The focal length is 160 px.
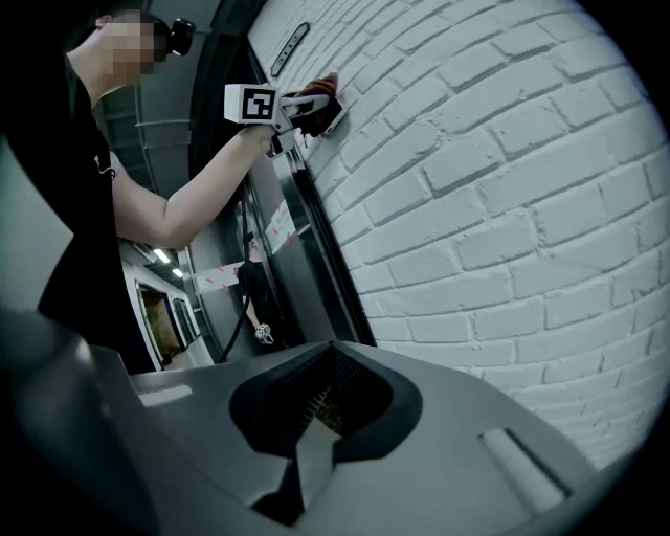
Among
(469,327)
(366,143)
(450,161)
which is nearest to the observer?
(450,161)

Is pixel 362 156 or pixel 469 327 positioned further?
pixel 362 156

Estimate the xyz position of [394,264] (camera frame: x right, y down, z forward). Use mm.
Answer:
(116, -1, 295)

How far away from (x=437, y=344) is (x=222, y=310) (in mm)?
2026

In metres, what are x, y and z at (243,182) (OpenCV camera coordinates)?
(-0.818, -0.742, 1.218)

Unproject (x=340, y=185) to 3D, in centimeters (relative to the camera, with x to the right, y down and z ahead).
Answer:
(1.5, -17.9, 33.6)

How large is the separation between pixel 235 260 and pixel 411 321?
2.145 m

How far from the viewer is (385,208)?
27.8 centimetres

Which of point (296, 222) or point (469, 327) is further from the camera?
point (296, 222)

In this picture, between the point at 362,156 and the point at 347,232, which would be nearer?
the point at 362,156

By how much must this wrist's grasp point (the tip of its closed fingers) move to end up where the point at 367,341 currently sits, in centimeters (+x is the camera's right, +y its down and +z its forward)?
(9.2, 14.0, 26.1)

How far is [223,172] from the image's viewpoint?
0.702ft

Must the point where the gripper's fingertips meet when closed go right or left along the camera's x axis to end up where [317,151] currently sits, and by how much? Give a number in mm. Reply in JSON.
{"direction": "left", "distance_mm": 35}

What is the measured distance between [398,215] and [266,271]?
3.669 feet

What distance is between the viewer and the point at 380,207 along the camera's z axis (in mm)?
285

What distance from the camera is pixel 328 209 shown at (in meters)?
0.382

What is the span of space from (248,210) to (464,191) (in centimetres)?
141.1

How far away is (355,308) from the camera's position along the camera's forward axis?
37.2cm

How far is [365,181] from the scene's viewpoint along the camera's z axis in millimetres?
290

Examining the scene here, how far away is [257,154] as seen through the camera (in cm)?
24.0

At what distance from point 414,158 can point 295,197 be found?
0.960 ft

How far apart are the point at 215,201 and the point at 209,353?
1.937 metres

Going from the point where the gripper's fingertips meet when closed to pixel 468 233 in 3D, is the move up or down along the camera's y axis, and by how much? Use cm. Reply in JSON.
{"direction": "up", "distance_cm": 9.9}

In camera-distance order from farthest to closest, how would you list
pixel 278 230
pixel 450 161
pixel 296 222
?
pixel 278 230 > pixel 296 222 > pixel 450 161

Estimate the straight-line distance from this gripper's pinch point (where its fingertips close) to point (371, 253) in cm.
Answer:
24.8

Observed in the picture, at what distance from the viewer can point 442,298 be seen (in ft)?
0.790

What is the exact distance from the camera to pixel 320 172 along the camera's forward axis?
1.200ft
